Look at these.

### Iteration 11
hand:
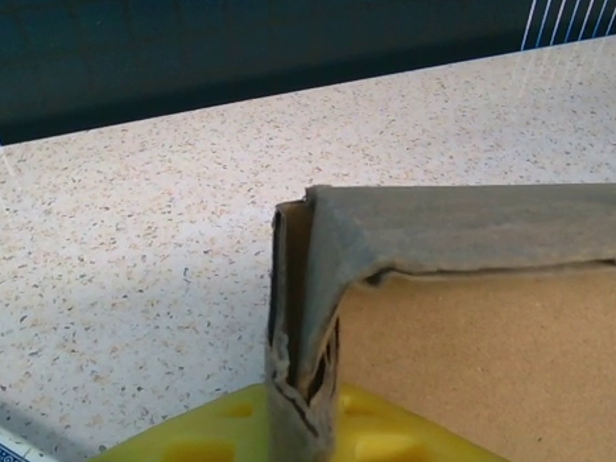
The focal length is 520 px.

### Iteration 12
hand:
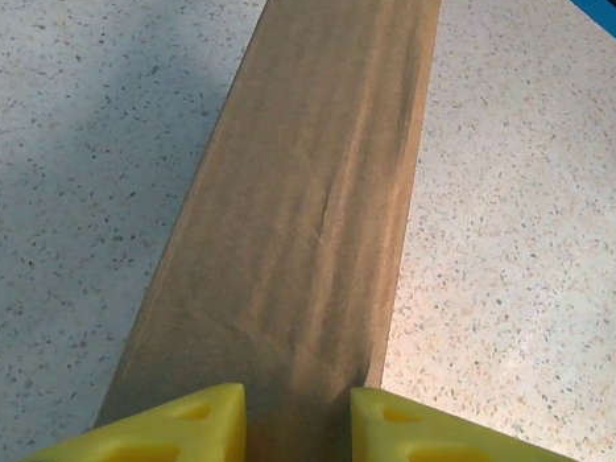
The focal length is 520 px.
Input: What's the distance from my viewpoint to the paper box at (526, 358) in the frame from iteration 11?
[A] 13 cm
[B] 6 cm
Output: A
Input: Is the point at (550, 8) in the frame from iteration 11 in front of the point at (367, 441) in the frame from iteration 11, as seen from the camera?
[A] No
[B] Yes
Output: A
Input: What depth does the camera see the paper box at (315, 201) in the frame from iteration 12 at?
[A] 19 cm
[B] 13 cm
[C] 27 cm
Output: B
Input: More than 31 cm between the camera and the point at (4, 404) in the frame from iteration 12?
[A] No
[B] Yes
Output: A
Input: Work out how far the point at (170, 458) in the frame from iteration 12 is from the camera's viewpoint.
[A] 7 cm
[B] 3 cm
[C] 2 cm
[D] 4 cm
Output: A
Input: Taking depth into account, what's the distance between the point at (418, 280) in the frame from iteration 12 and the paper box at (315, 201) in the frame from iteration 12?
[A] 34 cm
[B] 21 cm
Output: B
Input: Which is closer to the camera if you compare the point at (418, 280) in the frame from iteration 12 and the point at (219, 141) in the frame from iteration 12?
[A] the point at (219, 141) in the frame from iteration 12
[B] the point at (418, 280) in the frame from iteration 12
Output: A
